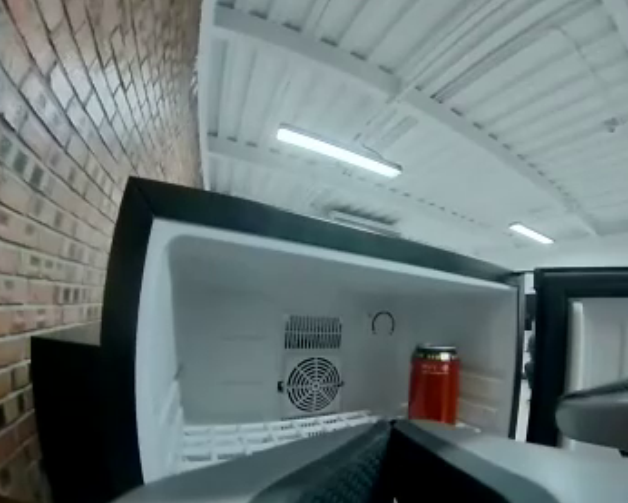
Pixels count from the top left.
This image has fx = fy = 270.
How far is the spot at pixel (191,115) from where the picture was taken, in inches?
About 67.9 in
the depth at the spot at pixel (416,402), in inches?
About 11.4 in
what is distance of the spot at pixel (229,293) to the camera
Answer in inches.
About 13.7 in
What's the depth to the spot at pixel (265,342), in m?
About 0.360 m
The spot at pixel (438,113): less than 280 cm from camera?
Yes
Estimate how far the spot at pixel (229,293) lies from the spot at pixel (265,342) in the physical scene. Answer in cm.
About 8.0 cm
